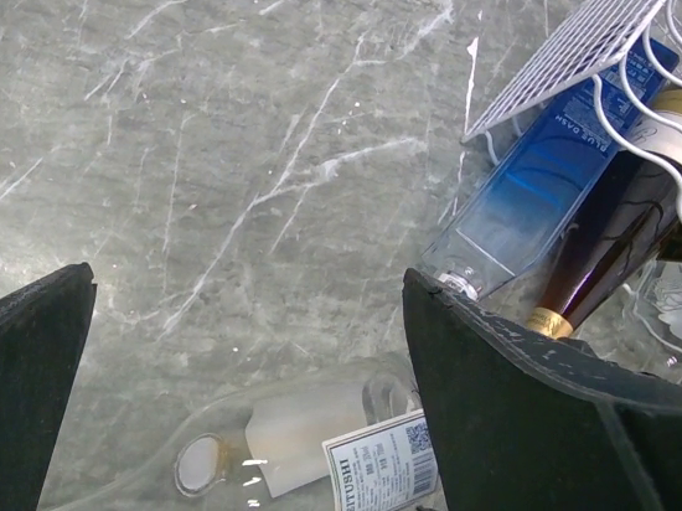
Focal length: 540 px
Operator: How far off is the blue bottle at (501, 232) from the hand's fingertips? No need to be exact.
Robot: 10 inches
Operator: Which way is the wine bottle at (626, 216) from the fingertips, left or right, and how far? No need to be exact.
Robot: 11 inches right
Operator: distance from camera to the wine bottle at (626, 216)? No need to be exact.
Robot: 16 inches
